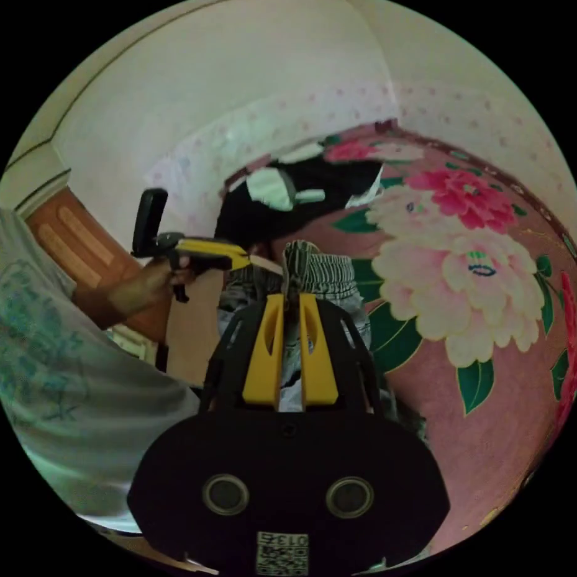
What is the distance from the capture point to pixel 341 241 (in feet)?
1.76

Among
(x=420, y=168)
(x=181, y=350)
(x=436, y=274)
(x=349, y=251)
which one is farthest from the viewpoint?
(x=181, y=350)

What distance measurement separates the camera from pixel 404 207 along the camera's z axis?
1.733ft

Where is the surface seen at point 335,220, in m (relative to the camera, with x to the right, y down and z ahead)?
(0.176, -0.257, 0.612)

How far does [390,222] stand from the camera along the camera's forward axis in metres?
0.51

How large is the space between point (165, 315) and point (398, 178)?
106.18 inches

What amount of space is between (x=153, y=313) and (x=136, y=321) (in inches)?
11.10

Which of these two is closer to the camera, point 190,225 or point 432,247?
point 432,247

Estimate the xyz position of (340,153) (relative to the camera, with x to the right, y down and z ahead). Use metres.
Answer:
(0.392, -1.022, 1.062)

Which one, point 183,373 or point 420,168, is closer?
point 420,168

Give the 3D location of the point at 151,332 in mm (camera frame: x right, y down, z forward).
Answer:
(-1674, 516, 1688)

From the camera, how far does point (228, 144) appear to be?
124.0cm

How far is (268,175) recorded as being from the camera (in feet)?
2.33

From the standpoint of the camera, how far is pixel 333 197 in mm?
651

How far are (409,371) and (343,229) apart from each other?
18.72 inches

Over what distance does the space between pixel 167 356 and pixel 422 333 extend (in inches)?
93.31

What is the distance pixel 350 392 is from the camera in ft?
0.19

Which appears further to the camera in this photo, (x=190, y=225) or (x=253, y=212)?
(x=190, y=225)

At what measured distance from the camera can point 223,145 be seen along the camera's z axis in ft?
4.04

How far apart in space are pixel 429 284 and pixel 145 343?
247.5 centimetres

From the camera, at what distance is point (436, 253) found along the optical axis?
382 millimetres

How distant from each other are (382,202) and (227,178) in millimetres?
1533

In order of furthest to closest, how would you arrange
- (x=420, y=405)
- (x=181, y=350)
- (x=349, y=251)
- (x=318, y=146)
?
(x=181, y=350)
(x=318, y=146)
(x=349, y=251)
(x=420, y=405)
